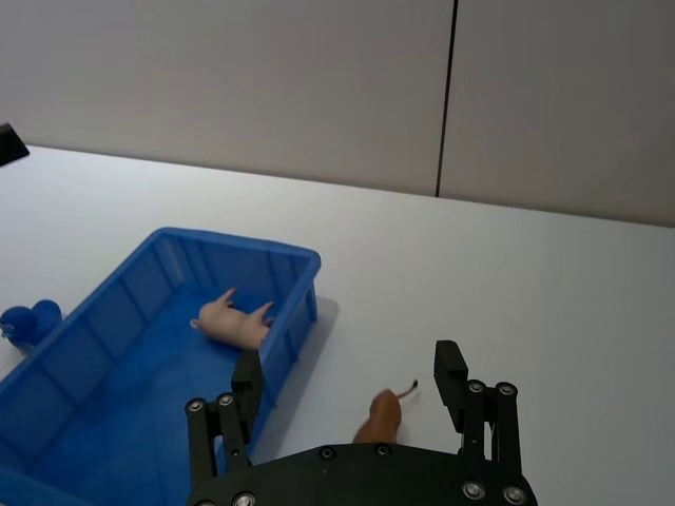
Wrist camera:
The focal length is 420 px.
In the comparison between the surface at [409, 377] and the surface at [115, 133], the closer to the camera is the surface at [409, 377].
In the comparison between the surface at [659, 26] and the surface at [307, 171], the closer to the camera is the surface at [659, 26].
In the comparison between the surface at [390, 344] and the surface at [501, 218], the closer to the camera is the surface at [390, 344].
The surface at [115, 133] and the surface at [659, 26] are 72 centimetres apart.
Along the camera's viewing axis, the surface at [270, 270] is 40 centimetres out.
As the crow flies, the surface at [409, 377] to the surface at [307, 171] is 35 centimetres.
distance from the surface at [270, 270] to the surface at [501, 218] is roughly 29 centimetres
